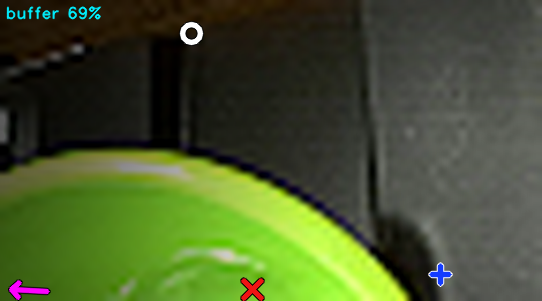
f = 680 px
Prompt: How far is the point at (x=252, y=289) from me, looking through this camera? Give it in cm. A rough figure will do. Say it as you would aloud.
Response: sixteen centimetres

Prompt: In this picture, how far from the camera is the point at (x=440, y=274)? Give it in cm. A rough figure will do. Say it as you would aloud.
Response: forty-two centimetres

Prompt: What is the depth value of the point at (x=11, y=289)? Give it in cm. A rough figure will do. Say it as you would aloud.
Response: sixteen centimetres

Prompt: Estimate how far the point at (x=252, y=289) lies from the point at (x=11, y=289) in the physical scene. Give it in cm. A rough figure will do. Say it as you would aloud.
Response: five centimetres

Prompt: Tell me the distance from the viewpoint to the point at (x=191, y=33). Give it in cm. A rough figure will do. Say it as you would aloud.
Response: sixty-six centimetres

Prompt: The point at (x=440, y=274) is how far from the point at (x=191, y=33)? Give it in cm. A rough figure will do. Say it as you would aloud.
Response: thirty-five centimetres

